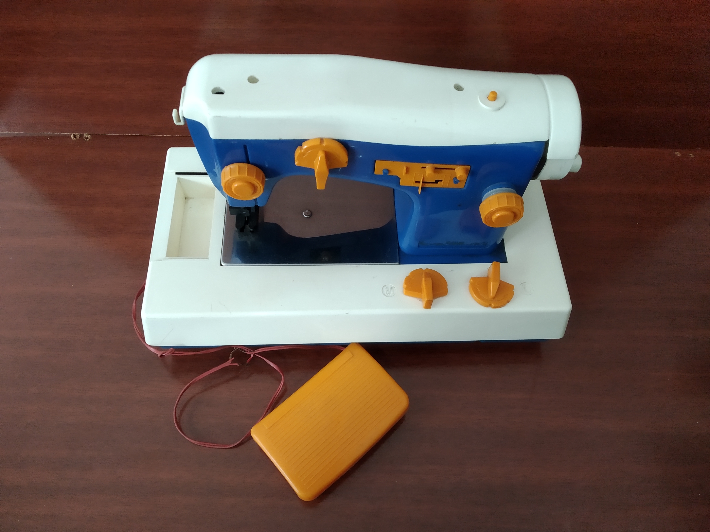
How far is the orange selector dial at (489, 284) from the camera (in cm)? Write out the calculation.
Edges: (468, 289), (499, 267)
Real span ≈ 2.6 cm
Apparent span = sqrt((499 - 468)^2 + (289 - 267)^2) = 38 px
Focal length ≈ 530 px
Distance from the camera = focal length * real span / apparent span = 530 * 2.6 / 38 = 36.3 cm
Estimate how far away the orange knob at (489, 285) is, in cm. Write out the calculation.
Edges: (468, 288), (499, 266)
Real span ≈ 2.6 cm
Apparent span = sqrt((499 - 468)^2 + (288 - 266)^2) = 38 px
Distance from the camera = focal length * real span / apparent span = 530 * 2.6 / 38 = 36.3 cm
